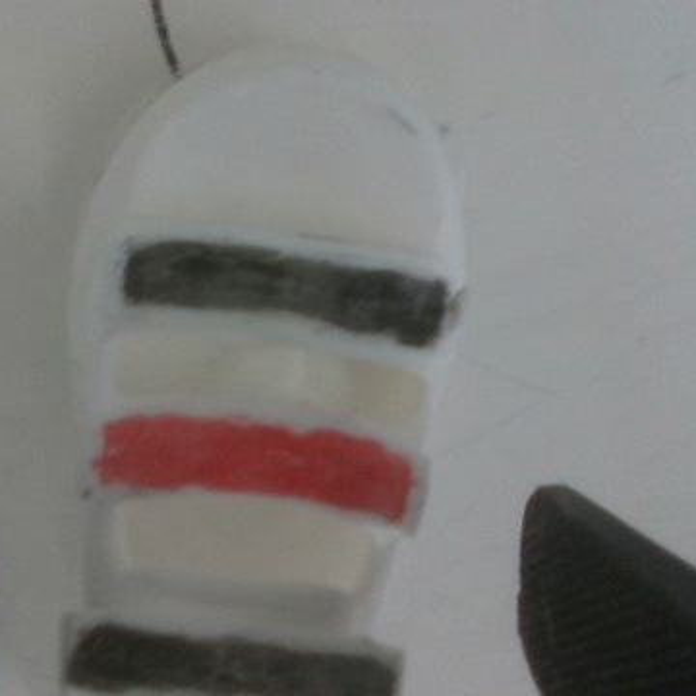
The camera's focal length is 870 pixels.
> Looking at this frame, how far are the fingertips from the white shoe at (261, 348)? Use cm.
3.5 cm
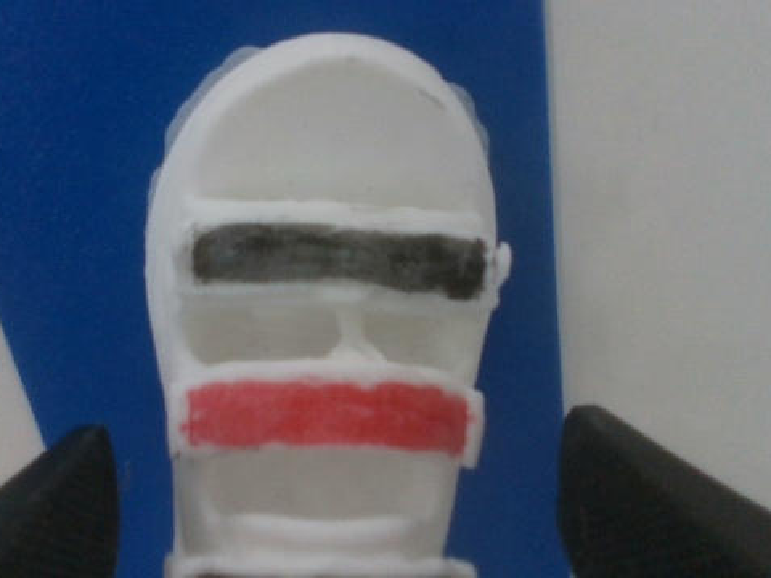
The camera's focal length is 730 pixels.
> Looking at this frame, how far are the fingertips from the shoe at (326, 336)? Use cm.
3.2 cm
